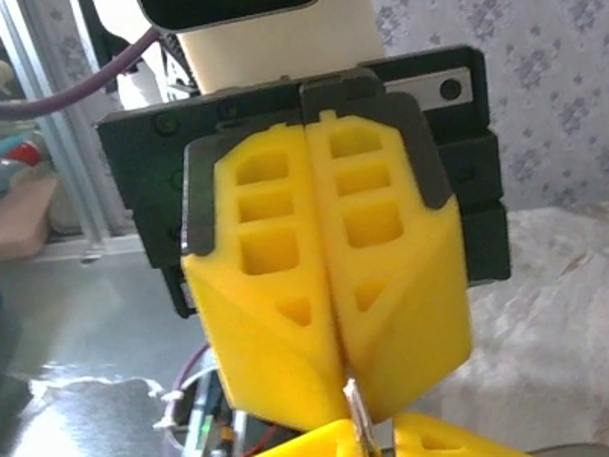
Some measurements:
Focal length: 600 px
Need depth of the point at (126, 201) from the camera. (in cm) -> roughly 15.7 cm
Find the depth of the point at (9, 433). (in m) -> roughly 0.544 m
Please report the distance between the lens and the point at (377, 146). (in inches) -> roughly 4.8 in
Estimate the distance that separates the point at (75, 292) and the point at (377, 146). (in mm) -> roughly 647 mm
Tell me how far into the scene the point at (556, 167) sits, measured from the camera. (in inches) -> roughly 29.2 in
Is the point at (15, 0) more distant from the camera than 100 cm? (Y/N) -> N
